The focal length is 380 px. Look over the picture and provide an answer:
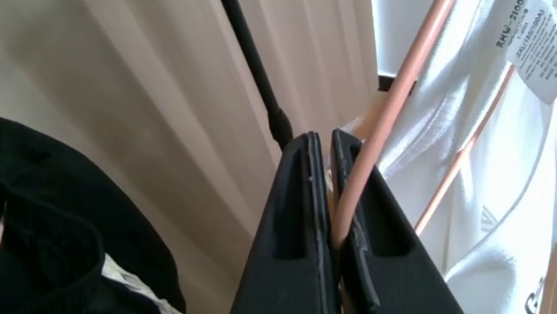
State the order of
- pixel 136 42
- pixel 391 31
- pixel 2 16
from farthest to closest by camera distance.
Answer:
1. pixel 391 31
2. pixel 136 42
3. pixel 2 16

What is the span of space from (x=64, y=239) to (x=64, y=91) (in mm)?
342

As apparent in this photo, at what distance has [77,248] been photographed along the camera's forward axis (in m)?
0.350

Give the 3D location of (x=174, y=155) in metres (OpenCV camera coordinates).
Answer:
(-0.219, -0.004, 0.809)

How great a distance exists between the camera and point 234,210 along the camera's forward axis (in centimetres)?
101.8

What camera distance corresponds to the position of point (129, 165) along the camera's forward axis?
0.738 meters

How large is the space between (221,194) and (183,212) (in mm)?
116

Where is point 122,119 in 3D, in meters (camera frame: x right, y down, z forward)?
(-0.282, -0.068, 0.697)

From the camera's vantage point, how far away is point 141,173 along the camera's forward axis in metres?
0.763

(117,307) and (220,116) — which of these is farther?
(220,116)

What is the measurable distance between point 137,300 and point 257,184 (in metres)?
0.671

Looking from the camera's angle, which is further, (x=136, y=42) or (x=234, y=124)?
(x=234, y=124)

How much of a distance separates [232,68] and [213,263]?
20.42 inches

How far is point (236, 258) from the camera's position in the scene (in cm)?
109.6

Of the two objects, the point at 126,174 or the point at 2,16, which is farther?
the point at 126,174

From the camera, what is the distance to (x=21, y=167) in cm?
36.6

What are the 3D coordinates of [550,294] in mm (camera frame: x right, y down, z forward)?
(755, 383, 994)

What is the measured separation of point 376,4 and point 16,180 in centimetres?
126.8

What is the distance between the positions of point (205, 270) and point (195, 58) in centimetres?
55.3

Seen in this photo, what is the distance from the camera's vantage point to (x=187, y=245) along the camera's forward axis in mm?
920

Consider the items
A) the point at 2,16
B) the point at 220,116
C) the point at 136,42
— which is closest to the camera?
the point at 2,16

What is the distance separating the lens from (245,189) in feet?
3.369

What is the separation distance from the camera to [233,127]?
914mm
